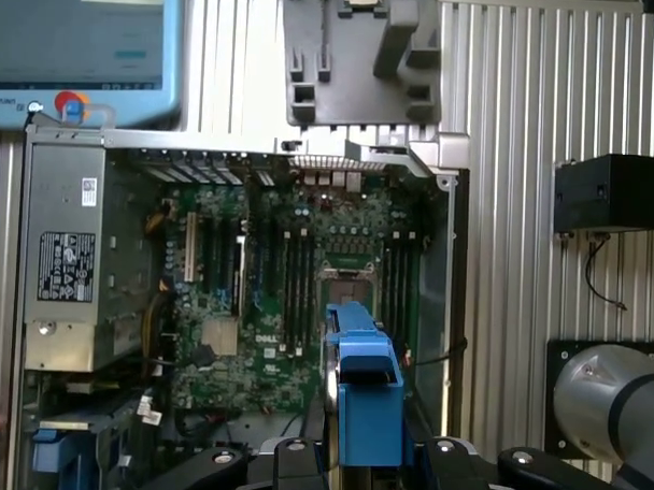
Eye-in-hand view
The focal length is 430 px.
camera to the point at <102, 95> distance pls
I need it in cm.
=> That's 52.5cm.
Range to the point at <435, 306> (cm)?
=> The point at <435, 306> sits about 47.5cm away.
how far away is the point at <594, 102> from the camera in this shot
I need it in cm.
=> Looks like 58.2cm.
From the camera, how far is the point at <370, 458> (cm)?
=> Maybe 11.8cm.
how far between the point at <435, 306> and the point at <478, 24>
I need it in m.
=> My estimate is 0.398m.
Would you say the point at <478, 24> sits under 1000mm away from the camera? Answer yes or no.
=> yes
